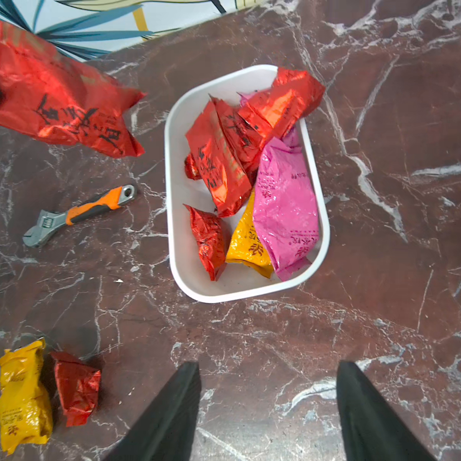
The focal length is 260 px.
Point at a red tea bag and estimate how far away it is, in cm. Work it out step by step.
Pixel: (55, 107)
Endpoints: (36, 139), (69, 57)
Size in the image = √((69 − 36)² + (139 − 57)²) = 88 px
Actual size ≈ 5.1 cm
Distance from the camera = focal length × actual size ÷ size in the image = 260 × 5.1 ÷ 88 = 15.1 cm
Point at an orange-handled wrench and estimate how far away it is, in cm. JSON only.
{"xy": [80, 213], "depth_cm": 38.7}
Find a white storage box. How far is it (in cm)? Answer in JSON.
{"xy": [176, 239], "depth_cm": 27.5}
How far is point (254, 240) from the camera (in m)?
0.285
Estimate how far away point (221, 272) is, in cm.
29.6
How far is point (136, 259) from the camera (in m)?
0.357
